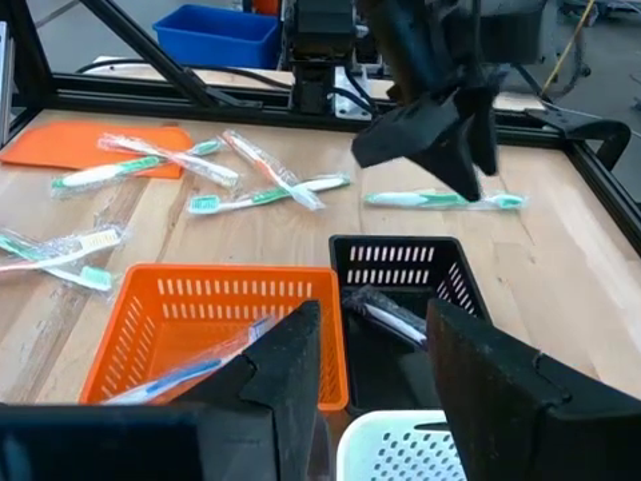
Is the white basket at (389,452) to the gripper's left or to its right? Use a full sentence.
The lateral correction needed for the white basket at (389,452) is to the right.
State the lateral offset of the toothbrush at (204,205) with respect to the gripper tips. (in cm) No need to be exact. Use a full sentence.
With respect to the gripper tips, the lateral displacement of the toothbrush at (204,205) is 14 cm to the left.
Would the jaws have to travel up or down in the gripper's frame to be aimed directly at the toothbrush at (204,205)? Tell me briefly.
Move the gripper down.
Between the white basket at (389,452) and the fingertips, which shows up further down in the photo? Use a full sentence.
In the photo, the white basket at (389,452) appears further down.
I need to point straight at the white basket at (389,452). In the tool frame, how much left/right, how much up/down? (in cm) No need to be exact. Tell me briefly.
Move 2 cm to the right and 14 cm down.
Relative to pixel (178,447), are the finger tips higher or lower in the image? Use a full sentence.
The finger tips are higher in the image.
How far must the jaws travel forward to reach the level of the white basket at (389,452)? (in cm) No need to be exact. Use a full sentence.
The remaining forward travel before the fingers are even with the white basket at (389,452) is 9 cm.
